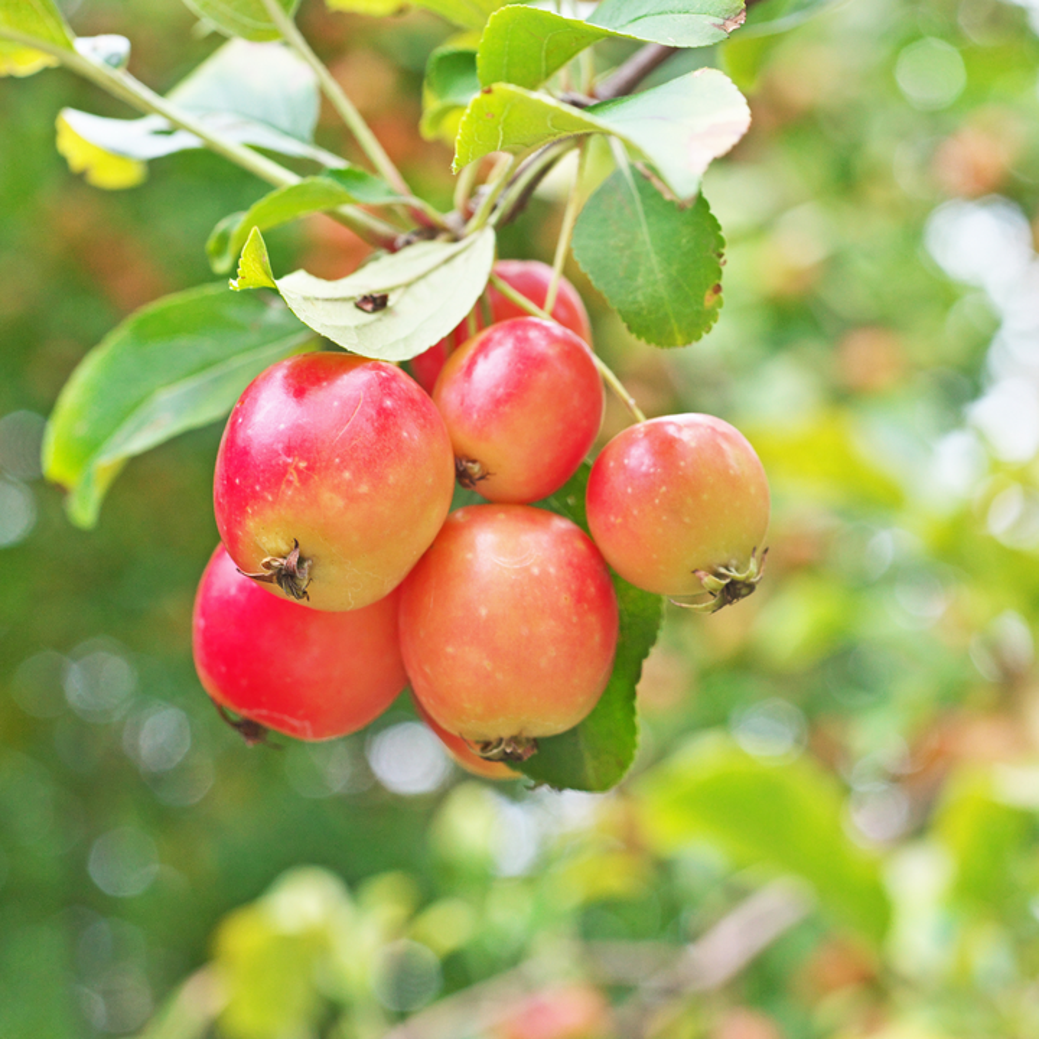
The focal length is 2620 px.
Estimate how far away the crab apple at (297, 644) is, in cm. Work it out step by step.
Endpoints: (193, 623), (406, 683)
Real size: about 3.1 cm
Size in pixels = sqrt((406 - 193)^2 + (683 - 623)^2) = 221 px
Distance = focal length * real size / size in pixels = 2620 * 3.1 / 221 = 36.8 cm
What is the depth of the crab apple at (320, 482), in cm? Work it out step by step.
Endpoints: (334, 353), (334, 611)
Real size: about 3.3 cm
Size in pixels = 611 - 353 = 258 px
Distance = focal length * real size / size in pixels = 2620 * 3.3 / 258 = 33.5 cm
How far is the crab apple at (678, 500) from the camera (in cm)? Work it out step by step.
Endpoints: (684, 413), (685, 607)
Real size: about 2.6 cm
Size in pixels = sqrt((685 - 684)^2 + (607 - 413)^2) = 194 px
Distance = focal length * real size / size in pixels = 2620 * 2.6 / 194 = 35.1 cm
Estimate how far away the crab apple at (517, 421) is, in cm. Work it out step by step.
Endpoints: (522, 317), (522, 504)
Real size: about 2.5 cm
Size in pixels = 504 - 317 = 187 px
Distance = focal length * real size / size in pixels = 2620 * 2.5 / 187 = 35.0 cm
